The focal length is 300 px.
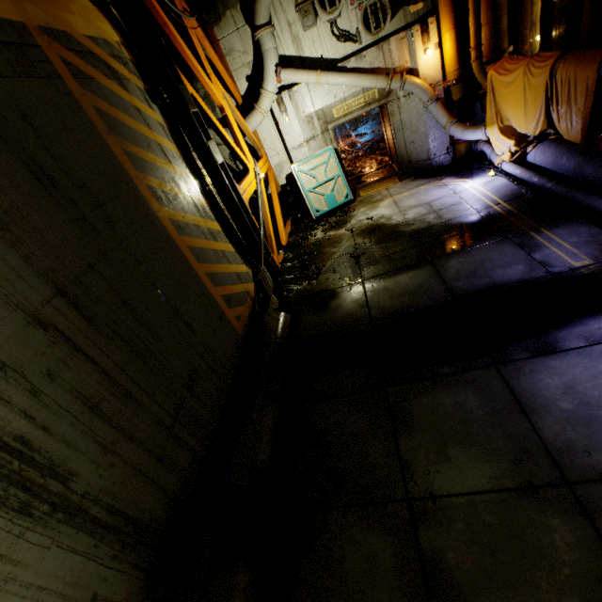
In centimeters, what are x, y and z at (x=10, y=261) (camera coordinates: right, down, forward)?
(-219, -30, 228)

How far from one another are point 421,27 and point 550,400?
10279 mm

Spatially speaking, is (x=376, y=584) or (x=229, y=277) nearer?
(x=376, y=584)

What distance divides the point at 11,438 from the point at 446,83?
39.0 ft

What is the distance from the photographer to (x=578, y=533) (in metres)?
2.60

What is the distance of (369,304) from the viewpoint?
6148mm

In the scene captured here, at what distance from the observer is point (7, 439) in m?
1.97

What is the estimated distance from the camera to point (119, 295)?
10.2ft

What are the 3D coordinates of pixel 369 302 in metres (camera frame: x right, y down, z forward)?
(1.40, 0.03, 6.20)

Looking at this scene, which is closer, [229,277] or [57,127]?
[57,127]

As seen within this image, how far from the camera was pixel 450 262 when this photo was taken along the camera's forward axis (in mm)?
6176

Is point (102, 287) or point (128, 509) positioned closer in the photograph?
point (128, 509)

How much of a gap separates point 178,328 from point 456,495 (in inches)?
144

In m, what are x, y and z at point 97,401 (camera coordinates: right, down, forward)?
(-1.75, 0.86, 2.59)

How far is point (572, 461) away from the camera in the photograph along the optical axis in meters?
2.99

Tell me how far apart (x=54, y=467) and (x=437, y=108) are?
37.9ft

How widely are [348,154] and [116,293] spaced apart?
16419mm

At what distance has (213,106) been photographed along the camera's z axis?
10203 mm

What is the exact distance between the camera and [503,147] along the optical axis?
8164 mm

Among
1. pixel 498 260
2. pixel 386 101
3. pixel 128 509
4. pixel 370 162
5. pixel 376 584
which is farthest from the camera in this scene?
pixel 370 162

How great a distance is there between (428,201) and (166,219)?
7402 mm

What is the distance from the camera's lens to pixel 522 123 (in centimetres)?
736

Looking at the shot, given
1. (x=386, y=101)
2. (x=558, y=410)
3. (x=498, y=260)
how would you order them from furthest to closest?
1. (x=386, y=101)
2. (x=498, y=260)
3. (x=558, y=410)
